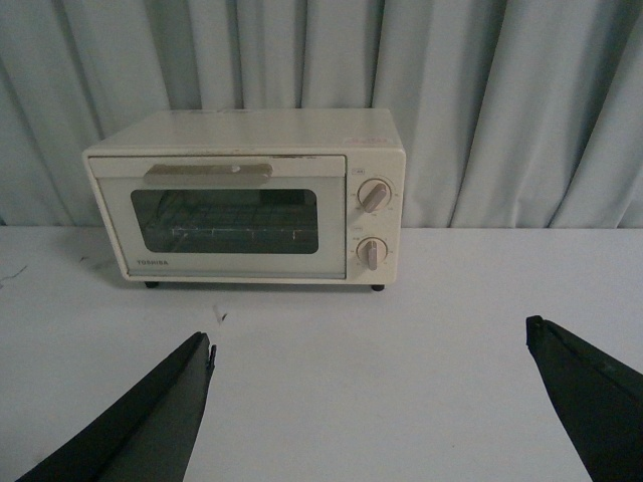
Q1. How far are the spot at column 174, row 418 and the spot at column 444, row 344 from each other?
Options: 41.3cm | 19.2cm | 8.9cm
A1. 41.3cm

Q2. Can you tell how far the spot at column 207, row 109 is from the camera?
Options: 54.6cm | 431.5cm | 108.7cm | 216.6cm
A2. 54.6cm

Q3. Estimate depth: the spot at column 176, row 424.
Options: 8.2cm | 14.2cm | 24.8cm
A3. 8.2cm

Q4. How far into the scene is the spot at column 293, row 430, counting from the camera?
Options: 55.5cm | 36.1cm
A4. 36.1cm

